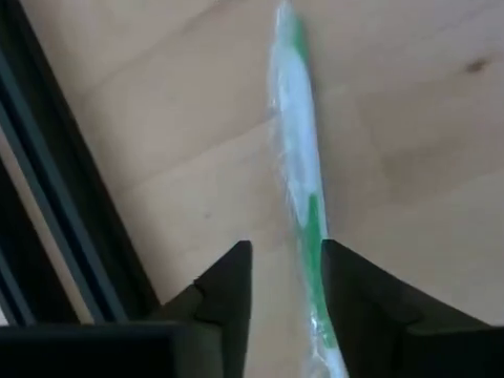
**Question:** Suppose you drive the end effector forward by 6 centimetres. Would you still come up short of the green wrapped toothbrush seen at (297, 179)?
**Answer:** nope

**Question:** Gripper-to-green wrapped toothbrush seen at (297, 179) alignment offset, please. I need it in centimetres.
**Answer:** right 0.6 centimetres, then up 1.7 centimetres

